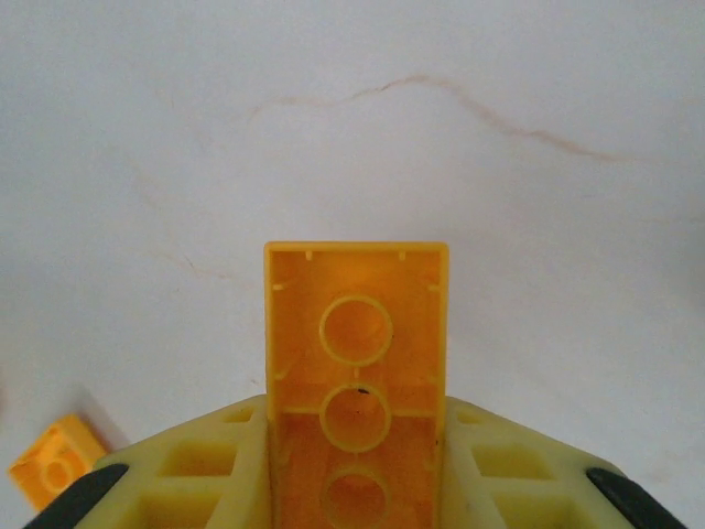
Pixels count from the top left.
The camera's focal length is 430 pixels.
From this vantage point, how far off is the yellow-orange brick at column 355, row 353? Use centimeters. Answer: 7.4cm
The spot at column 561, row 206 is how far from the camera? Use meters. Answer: 0.148m
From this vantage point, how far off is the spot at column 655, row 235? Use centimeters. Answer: 14.3cm
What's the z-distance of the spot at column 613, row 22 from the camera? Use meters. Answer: 0.145m
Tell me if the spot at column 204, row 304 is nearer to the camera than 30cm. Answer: yes
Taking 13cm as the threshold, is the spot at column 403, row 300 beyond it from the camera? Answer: no
